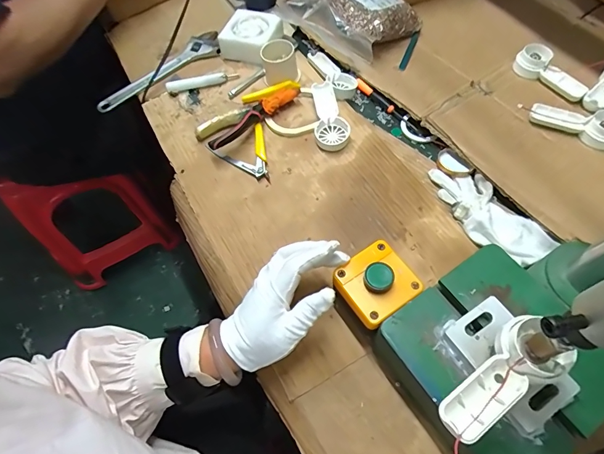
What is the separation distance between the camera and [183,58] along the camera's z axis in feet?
2.014

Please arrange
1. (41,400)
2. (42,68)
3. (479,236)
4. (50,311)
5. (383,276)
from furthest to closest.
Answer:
(50,311)
(42,68)
(479,236)
(383,276)
(41,400)

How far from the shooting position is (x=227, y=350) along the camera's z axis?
361 millimetres

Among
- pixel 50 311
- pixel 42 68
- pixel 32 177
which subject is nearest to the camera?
pixel 42 68

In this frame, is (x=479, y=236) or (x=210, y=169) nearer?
(x=479, y=236)

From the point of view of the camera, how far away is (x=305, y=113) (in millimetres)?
550

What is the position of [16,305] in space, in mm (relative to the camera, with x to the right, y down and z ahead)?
(-903, 247, 1173)

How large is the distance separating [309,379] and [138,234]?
873mm

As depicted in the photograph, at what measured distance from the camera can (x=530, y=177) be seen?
0.473 meters

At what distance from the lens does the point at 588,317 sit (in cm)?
19.8

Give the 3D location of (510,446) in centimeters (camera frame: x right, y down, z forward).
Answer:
(16.4, 17.3, 29.2)

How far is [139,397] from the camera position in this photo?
36.6 centimetres

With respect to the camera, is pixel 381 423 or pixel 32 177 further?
pixel 32 177

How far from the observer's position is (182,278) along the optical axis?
1225 millimetres

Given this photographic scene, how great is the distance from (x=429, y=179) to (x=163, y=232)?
0.872m

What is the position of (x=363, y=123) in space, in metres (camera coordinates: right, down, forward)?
(0.090, -0.151, 0.538)

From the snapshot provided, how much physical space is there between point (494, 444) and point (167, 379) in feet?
0.971

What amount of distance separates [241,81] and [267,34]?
0.090 meters

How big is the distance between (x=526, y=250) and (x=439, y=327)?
6.62 inches

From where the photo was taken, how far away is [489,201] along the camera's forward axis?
45.8 cm

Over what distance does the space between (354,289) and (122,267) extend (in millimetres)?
1013

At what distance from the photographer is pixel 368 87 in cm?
56.2

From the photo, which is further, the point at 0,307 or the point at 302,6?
the point at 0,307
